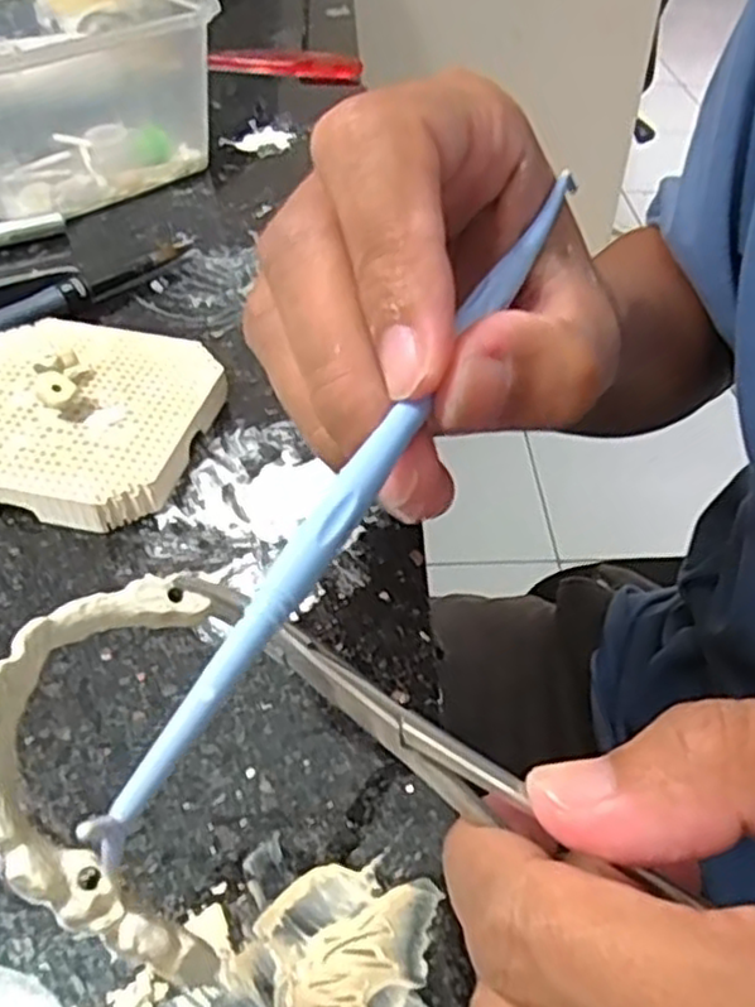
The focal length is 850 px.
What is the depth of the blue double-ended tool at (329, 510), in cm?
13.8
